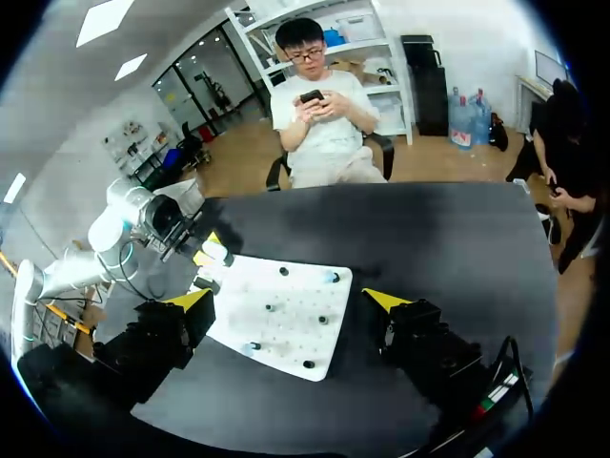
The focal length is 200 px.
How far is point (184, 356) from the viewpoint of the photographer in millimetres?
62

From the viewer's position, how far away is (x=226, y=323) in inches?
11.03

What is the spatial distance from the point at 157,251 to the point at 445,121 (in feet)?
7.51

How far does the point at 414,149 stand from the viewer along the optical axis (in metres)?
1.50

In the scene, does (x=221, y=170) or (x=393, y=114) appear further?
(x=221, y=170)

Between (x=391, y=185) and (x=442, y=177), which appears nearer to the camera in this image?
(x=391, y=185)

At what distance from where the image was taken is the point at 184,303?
0.08m

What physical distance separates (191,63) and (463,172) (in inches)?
198.50

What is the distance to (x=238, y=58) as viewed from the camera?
8.836 feet

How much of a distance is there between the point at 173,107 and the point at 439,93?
518.0 centimetres

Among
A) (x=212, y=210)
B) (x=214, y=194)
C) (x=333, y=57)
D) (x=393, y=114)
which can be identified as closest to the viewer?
(x=212, y=210)

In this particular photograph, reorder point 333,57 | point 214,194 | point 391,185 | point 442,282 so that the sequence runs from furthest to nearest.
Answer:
point 214,194, point 333,57, point 391,185, point 442,282

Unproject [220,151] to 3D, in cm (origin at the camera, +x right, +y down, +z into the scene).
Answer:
(-131.8, -128.4, 330.2)

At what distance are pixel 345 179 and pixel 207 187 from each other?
2241mm

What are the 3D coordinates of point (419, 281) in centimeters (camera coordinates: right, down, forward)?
(16.5, 7.8, 22.0)

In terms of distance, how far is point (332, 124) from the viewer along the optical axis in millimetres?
800

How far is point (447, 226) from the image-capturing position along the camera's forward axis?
248 mm

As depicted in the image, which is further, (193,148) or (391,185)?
(193,148)

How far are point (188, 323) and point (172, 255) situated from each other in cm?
49.8

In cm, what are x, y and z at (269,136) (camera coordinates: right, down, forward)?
(-37.1, -128.1, 281.3)

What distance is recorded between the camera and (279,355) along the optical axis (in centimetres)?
22.2

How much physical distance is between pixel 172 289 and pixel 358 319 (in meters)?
0.40

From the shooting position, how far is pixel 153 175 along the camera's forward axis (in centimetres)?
324.7
